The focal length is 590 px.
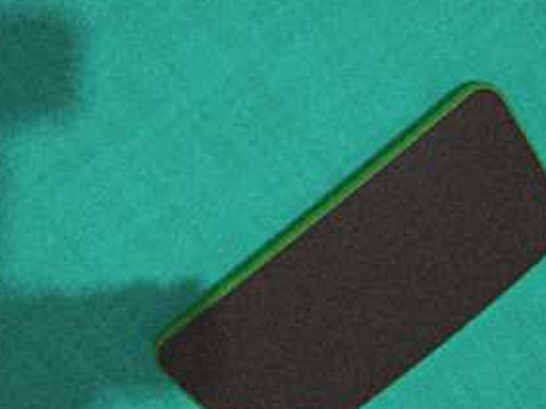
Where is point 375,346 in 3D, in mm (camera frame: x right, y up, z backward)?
(38, -52, -208)

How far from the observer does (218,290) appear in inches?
7.71

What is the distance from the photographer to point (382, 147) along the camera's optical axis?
0.649ft

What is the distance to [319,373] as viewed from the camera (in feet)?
0.682

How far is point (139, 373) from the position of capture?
207 mm

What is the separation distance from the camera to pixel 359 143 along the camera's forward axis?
7.73 inches

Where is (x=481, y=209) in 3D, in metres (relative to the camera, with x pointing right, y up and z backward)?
(0.074, -0.002, -0.200)

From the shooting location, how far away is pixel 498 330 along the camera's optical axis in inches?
8.83

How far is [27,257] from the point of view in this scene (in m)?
0.191

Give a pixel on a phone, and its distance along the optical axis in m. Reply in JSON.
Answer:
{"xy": [371, 274], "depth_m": 0.200}

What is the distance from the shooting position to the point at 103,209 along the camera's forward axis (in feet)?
0.624
